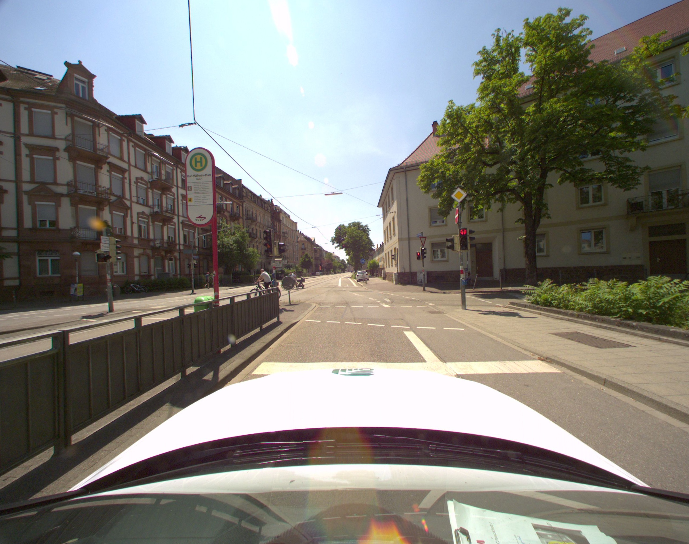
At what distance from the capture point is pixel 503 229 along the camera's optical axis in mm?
19679

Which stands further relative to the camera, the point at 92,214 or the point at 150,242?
the point at 150,242

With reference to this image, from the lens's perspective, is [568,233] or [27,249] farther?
[27,249]

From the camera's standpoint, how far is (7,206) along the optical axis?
19455mm

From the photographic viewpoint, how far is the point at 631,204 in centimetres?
1514

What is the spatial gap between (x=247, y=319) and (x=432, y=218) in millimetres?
19979

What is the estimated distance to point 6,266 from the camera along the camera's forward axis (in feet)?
63.6

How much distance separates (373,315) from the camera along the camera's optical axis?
9.00 metres

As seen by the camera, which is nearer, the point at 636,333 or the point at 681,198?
the point at 636,333

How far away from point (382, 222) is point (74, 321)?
30.8 meters

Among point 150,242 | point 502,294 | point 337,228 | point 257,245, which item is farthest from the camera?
point 337,228

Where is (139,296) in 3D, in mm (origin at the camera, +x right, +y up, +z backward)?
(-17535, -2163, -21572)

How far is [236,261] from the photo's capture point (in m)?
35.6

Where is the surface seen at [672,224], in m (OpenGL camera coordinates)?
(18.48, 2.59, -14.74)

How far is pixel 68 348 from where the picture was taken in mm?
5658

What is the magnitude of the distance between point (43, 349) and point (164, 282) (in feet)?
77.9

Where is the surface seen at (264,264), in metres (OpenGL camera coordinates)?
(-20.45, 1.38, -61.82)

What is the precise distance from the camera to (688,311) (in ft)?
16.3

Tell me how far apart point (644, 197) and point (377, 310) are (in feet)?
59.7

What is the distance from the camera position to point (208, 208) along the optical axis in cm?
461

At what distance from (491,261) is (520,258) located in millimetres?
2113

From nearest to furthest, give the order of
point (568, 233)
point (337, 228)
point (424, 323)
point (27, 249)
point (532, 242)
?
point (424, 323)
point (532, 242)
point (568, 233)
point (27, 249)
point (337, 228)

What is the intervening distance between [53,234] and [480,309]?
1205 inches
